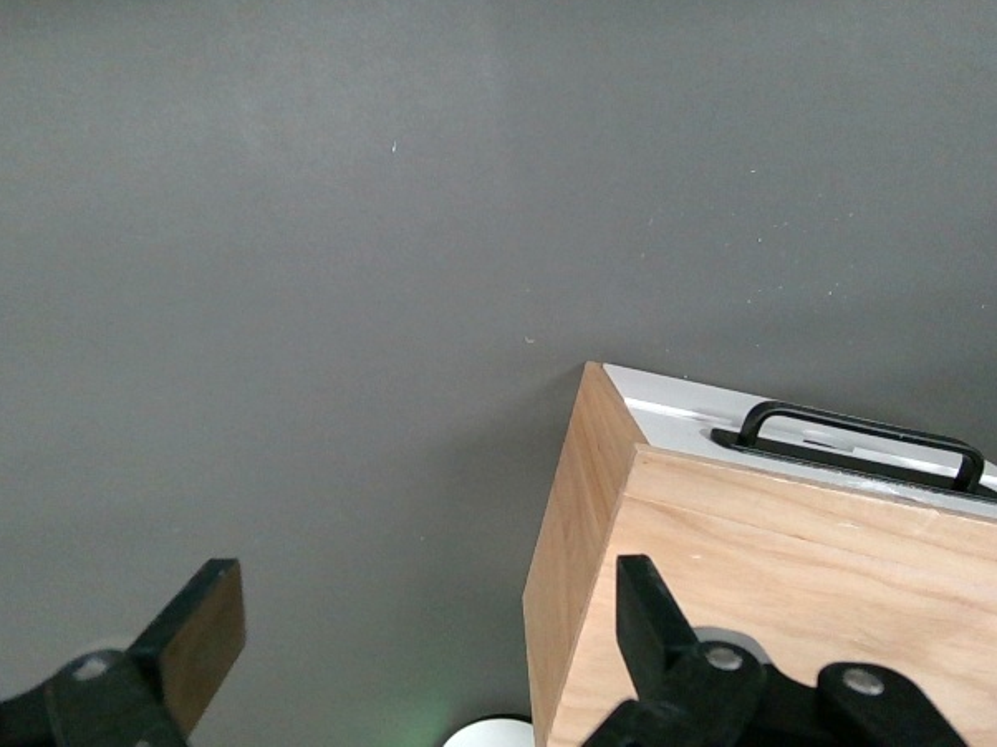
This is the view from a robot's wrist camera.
The gripper's remaining advance to be level with the black bar handle is 27 centimeters.
Aligning the TCP with the black bar handle requires a shift to the right.
